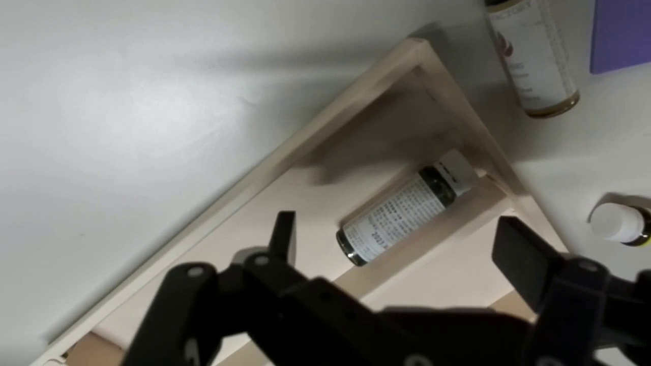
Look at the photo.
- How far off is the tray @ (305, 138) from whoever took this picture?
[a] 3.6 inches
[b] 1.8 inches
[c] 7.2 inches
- c
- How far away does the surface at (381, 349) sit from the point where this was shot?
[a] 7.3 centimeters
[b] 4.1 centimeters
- a
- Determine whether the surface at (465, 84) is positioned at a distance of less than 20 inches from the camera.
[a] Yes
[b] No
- a
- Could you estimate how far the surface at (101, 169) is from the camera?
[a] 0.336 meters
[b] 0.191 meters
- b
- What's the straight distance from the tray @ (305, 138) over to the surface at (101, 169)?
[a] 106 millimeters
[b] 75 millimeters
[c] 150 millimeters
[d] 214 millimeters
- a
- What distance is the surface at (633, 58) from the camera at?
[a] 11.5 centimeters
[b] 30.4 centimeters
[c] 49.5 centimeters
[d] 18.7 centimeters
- d
